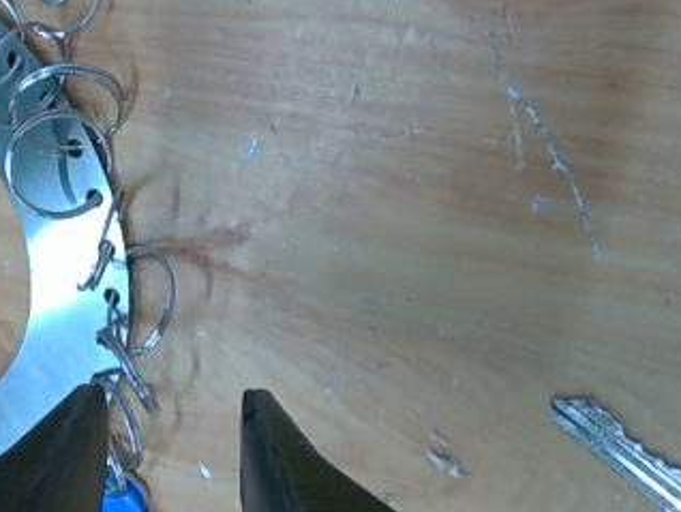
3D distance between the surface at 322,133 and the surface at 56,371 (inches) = 4
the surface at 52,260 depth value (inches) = 7
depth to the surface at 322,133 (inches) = 6
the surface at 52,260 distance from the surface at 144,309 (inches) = 1
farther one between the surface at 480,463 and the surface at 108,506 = surface at 108,506
